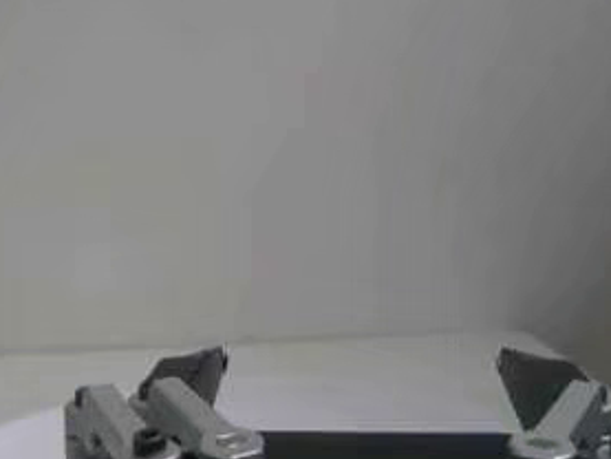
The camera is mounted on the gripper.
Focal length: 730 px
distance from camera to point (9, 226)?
about 67.0 cm

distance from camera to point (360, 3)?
about 64.7 cm

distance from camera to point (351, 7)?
about 64.7 cm

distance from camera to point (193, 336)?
about 68.5 cm

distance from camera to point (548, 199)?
about 67.3 cm

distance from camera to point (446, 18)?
about 64.9 cm

